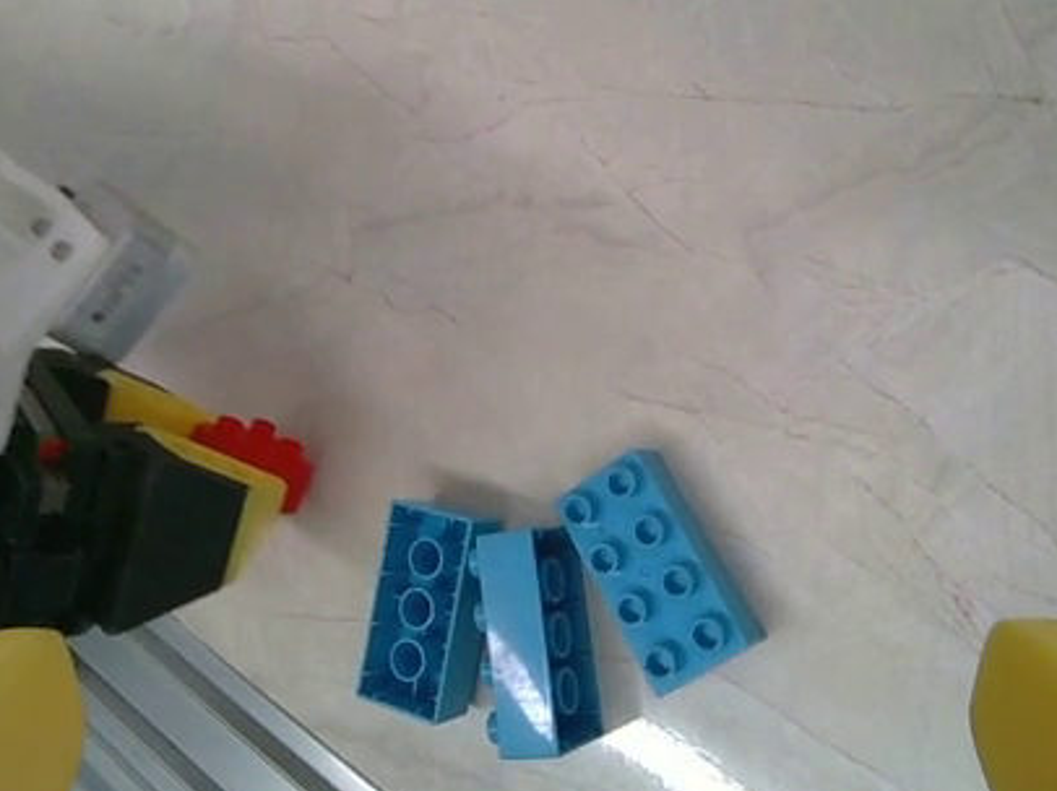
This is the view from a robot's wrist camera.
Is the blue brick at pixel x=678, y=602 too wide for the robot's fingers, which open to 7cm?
No.

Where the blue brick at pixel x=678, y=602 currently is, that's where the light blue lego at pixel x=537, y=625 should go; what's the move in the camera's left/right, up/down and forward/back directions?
Right 3.9cm / up 0.9cm / back 0.7cm.

